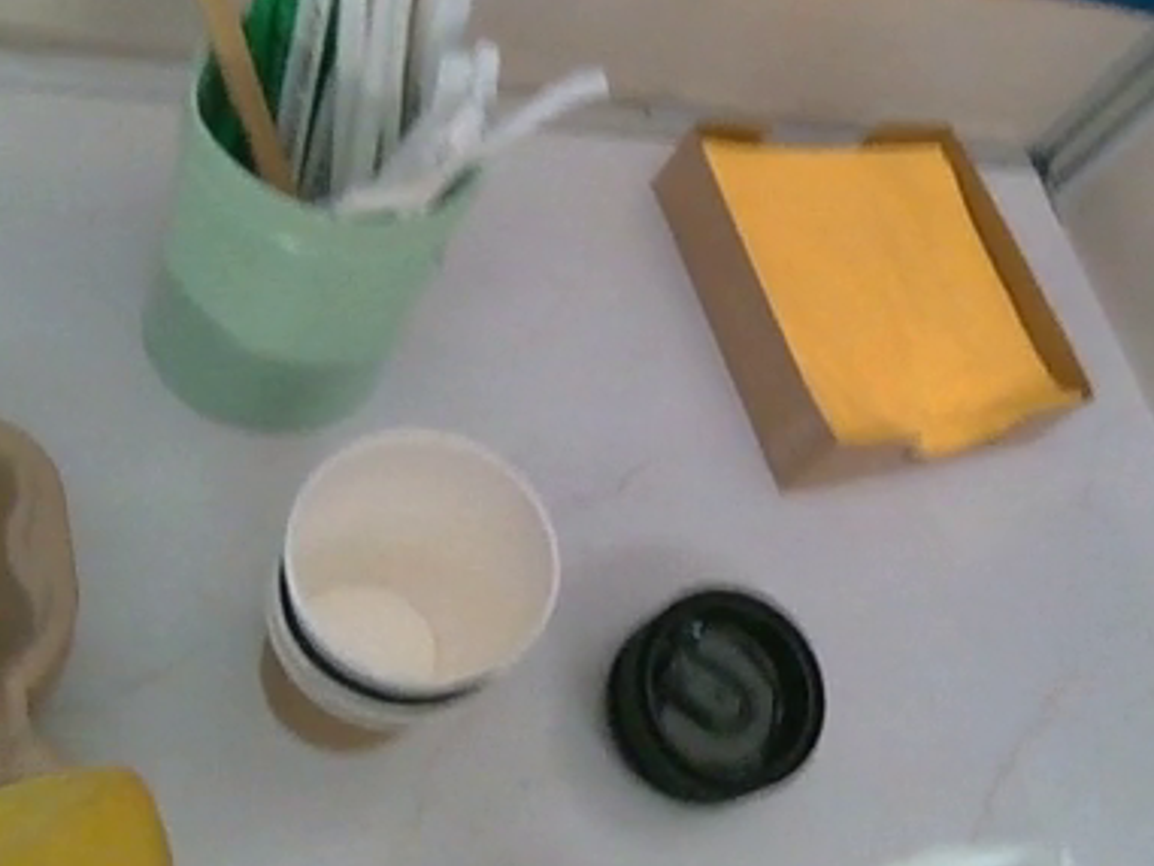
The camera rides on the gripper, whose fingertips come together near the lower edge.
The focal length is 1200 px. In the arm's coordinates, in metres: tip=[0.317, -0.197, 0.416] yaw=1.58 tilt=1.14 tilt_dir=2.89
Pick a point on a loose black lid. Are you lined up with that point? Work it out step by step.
Loose black lid: at (716, 694)
Where the gripper would land if lowered straight down: below the image
Offset right in the image ~ 0.183 m
Offset up in the image ~ 0.167 m
Image right, in the arm's axes = (cos(yaw), sin(yaw)) = (cos(1.58), sin(1.58)) = (-0.009, 1.000)
Image up, in the arm's axes = (-sin(yaw), cos(yaw)) = (-1.000, -0.009)
Move = offset right * image right + offset up * image up = 0.183 * (-0.009, 1.000) + 0.167 * (-1.000, -0.009) = (-0.169, 0.181) m
Target = tip + move = (0.317, -0.197) + (-0.169, 0.181) = (0.148, -0.016) m
Length of the move = sqrt((-0.169)**2 + 0.181**2) = 0.248 m
Lined up (within 0.02 m)? 0.248 >= 0.02, so no
